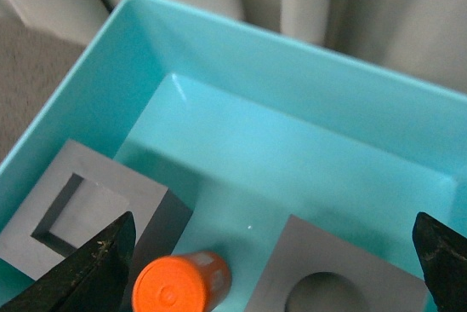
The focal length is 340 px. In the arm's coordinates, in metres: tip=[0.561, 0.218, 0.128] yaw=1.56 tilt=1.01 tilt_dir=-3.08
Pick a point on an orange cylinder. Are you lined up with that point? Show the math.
Orange cylinder: at (170, 298)
Going straight down, the gripper lands at: (272, 271)
Offset right in the picture ≈ -0.061 m
Offset up in the picture ≈ -0.016 m
Picture right, in the arm's axes = (cos(yaw), sin(yaw)) = (cos(1.56), sin(1.56)) = (0.011, 1.000)
Picture up, in the arm's axes = (-sin(yaw), cos(yaw)) = (-1.000, 0.011)
Move = offset right × picture right + offset up × picture up = -0.061 × (0.011, 1.000) + (-0.016) × (-1.000, 0.011) = (0.015, -0.061) m
Goal = tip + move = (0.561, 0.218) + (0.015, -0.061) = (0.576, 0.157) m
Length of the move = √(0.015² + (-0.061)²) = 0.063 m
Lined up (within 0.02 m)? 0.063 ≥ 0.02, so no
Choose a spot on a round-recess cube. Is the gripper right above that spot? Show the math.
Round-recess cube: at (307, 257)
Going straight down, the gripper lands at: (272, 271)
Offset right in the picture ≈ 0.021 m
Offset up in the picture ≈ 0.008 m
Picture right, in the arm's axes = (cos(yaw), sin(yaw)) = (cos(1.56), sin(1.56)) = (0.011, 1.000)
Picture up, in the arm's axes = (-sin(yaw), cos(yaw)) = (-1.000, 0.011)
Move = offset right × picture right + offset up × picture up = 0.021 × (0.011, 1.000) + 0.008 × (-1.000, 0.011) = (-0.008, 0.021) m
Goal = tip + move = (0.561, 0.218) + (-0.008, 0.021) = (0.553, 0.239) m
Length of the move = √((-0.008)² + 0.021²) = 0.022 m
Lined up (within 0.02 m)? 0.022 ≥ 0.02, so no
